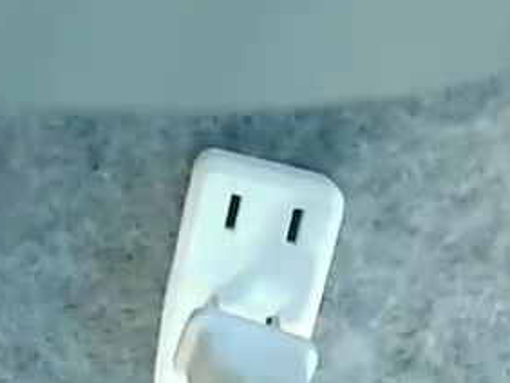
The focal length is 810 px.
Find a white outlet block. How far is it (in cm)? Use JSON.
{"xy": [261, 219], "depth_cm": 16.0}
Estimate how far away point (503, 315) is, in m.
0.181
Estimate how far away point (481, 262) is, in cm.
17.7
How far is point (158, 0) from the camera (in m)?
0.154
